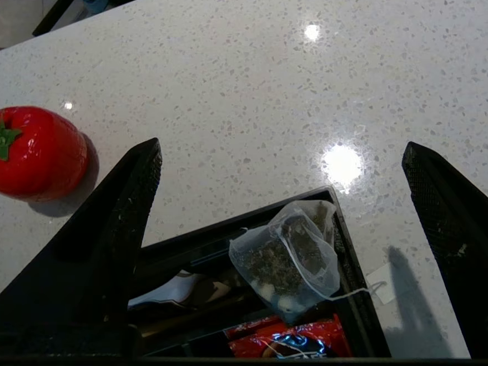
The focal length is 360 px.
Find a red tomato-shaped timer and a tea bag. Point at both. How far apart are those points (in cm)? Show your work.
Red tomato-shaped timer: at (29, 145), depth ≈ 25.4 cm
Tea bag: at (283, 255), depth ≈ 14.9 cm
Gap in the image plane ≈ 18.0 cm
Depth gap = 25.4 - 14.9 = 10.5 cm
Straight-line distance = √(gap in the image plane² + depth gap²) = √(18.0² + 10.5²) = 20.8 cm
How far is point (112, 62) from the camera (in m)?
0.323
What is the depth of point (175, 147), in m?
0.291
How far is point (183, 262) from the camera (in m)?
0.173
